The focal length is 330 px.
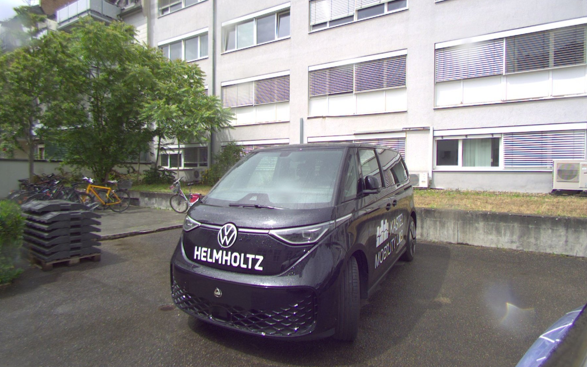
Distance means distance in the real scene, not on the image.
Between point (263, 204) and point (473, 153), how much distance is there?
10937 mm

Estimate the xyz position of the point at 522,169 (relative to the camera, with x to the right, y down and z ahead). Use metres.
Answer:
(7.42, -0.43, 10.75)

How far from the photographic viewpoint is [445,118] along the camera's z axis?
38.7 feet

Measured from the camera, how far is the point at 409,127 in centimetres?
1242

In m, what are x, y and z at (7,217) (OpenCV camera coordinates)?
(-3.86, 0.44, 4.36)

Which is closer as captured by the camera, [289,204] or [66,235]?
[289,204]

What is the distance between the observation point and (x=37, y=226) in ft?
16.8

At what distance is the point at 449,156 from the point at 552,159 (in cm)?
291

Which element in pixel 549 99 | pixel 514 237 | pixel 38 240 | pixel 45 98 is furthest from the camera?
pixel 45 98

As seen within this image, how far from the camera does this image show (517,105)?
10759 mm

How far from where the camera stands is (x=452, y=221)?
6.86 metres

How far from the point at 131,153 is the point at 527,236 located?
48.5 feet

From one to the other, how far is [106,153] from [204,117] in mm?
4600

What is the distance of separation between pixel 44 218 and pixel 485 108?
1244 cm

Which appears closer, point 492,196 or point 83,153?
point 492,196

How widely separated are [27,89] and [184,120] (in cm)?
530

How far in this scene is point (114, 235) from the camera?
726 centimetres

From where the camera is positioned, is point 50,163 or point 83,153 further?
point 50,163

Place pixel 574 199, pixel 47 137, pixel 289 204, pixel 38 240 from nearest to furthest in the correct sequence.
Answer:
pixel 289 204 → pixel 38 240 → pixel 574 199 → pixel 47 137

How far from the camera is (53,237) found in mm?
4996

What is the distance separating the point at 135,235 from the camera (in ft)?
25.2

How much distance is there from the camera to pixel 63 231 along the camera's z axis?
5026 mm

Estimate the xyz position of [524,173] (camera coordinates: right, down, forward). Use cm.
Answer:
(749, -32, 1074)
